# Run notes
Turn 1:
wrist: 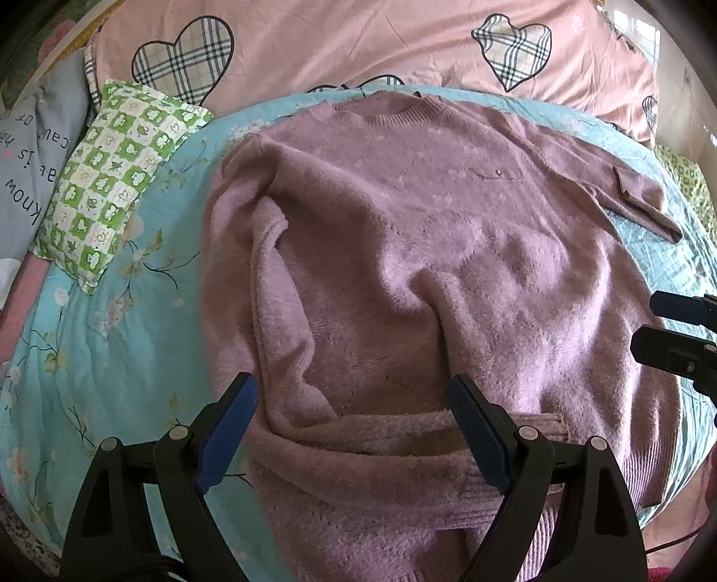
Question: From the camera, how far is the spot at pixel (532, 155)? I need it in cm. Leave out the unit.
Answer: 26.0

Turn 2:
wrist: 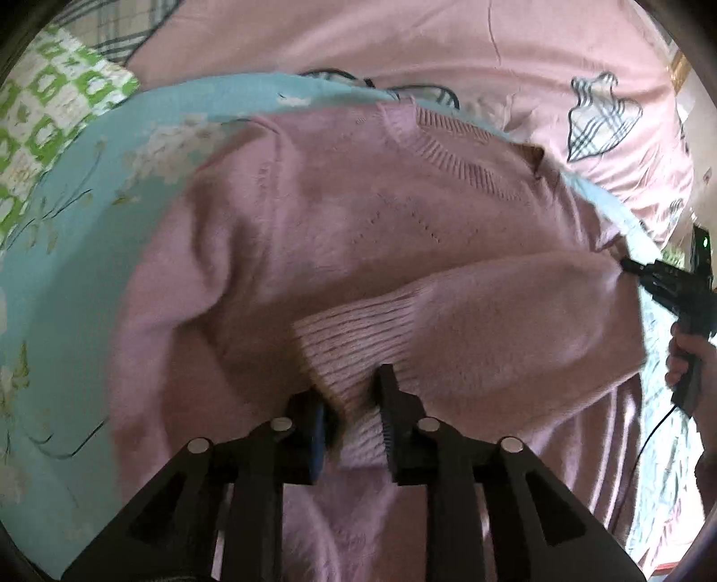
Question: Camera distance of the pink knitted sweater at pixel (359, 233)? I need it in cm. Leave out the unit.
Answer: 14.1

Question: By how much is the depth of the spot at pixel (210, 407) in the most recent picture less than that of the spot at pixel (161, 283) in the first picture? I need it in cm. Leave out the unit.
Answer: 11.6

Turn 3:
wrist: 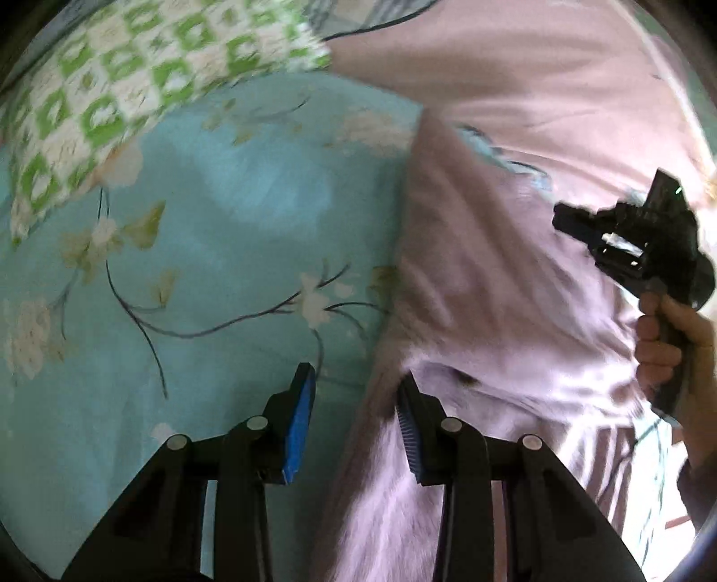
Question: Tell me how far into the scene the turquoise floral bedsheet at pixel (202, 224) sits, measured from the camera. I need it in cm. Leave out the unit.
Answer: 13.1

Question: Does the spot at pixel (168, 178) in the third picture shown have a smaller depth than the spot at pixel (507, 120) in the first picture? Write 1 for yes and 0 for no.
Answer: 1

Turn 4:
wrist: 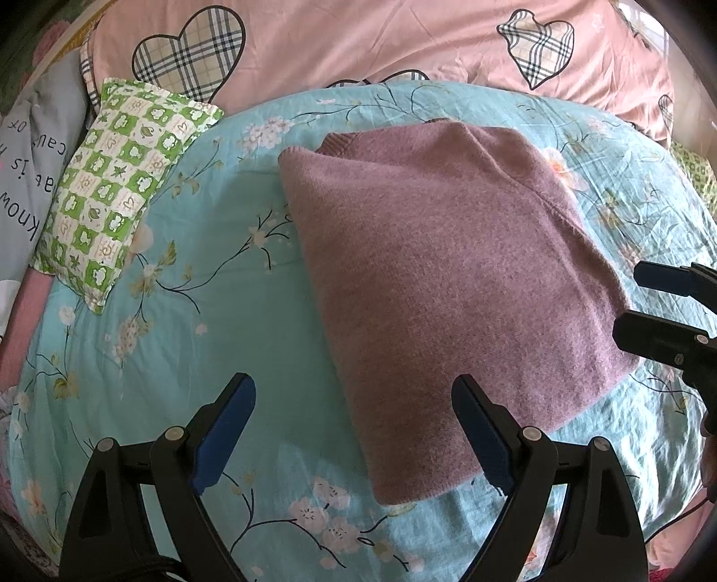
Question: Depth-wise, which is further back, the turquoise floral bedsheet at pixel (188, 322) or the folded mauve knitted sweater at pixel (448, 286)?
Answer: turquoise floral bedsheet

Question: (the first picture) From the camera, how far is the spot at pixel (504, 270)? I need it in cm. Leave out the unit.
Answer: 18.0

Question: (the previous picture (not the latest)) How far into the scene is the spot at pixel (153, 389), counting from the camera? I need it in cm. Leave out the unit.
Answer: 8.9

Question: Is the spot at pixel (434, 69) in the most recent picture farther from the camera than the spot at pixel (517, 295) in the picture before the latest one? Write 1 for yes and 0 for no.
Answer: 1

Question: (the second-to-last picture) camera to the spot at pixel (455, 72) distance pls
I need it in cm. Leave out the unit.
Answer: 21.1

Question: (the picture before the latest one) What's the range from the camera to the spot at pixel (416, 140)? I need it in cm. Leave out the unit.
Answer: 21.9

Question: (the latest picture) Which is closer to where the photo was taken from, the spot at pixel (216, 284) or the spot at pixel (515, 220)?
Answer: spot at pixel (515, 220)

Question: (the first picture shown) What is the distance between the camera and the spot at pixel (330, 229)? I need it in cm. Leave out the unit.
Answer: 20.8

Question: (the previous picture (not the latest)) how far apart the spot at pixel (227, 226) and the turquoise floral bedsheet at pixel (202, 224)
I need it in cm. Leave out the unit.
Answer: 1.5

